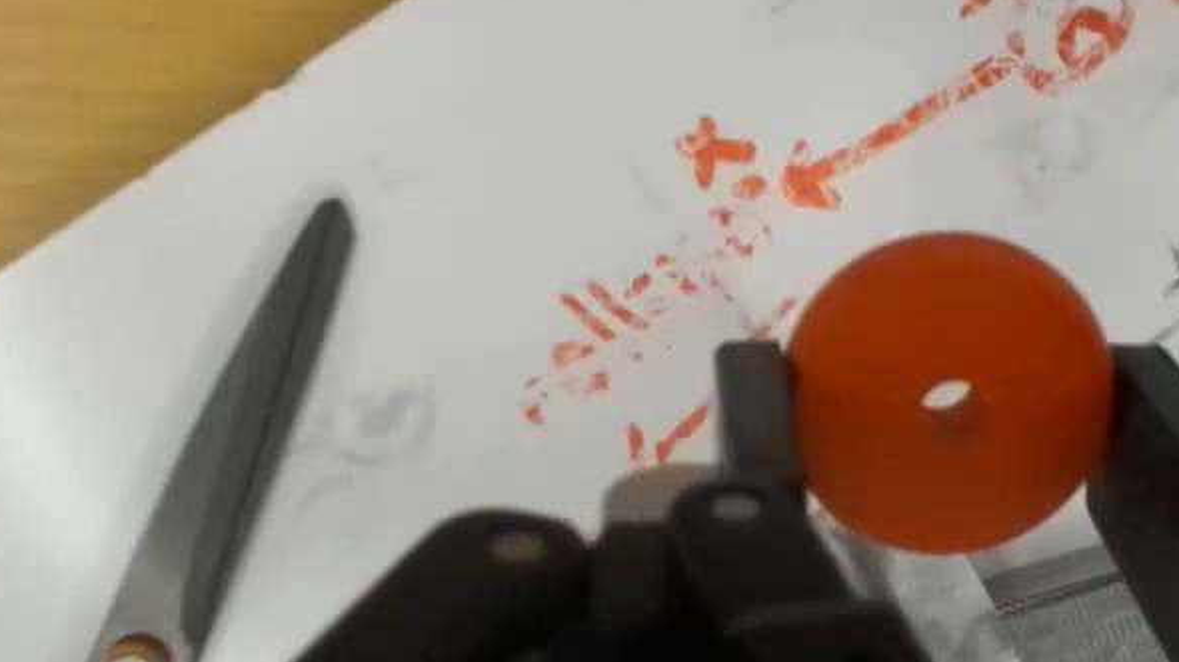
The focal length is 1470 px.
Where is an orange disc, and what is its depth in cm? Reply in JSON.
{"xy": [946, 343], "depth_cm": 16.1}
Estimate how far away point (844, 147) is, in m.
0.22
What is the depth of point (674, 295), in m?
0.22
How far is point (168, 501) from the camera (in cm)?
22.5
